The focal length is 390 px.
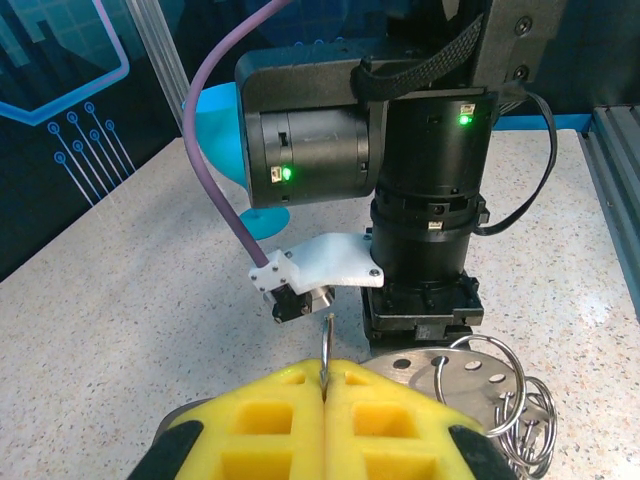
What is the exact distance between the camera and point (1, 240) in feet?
1.69

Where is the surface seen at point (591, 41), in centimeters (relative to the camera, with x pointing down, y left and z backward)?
(-26.8, -36.8, -52.1)

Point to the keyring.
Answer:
[327,345]

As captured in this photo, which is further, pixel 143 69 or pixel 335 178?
pixel 143 69

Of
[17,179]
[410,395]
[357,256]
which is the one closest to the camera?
[410,395]

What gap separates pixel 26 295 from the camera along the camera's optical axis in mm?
476

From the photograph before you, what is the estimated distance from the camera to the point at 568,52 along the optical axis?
0.54 metres

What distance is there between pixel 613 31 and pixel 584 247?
341 millimetres

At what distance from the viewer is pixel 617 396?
0.27 m

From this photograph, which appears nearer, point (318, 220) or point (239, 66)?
point (239, 66)

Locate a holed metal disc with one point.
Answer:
[455,368]

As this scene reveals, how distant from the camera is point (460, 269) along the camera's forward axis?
22.5 centimetres

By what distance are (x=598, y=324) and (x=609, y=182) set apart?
0.22 meters

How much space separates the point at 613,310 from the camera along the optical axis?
12.39 inches

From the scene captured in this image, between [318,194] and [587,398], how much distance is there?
9.65 inches

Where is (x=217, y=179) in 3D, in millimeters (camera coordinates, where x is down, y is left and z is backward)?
(-95, 162, -616)

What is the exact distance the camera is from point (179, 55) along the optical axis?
29.02 inches

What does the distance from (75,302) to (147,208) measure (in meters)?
0.18

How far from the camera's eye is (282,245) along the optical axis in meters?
0.46
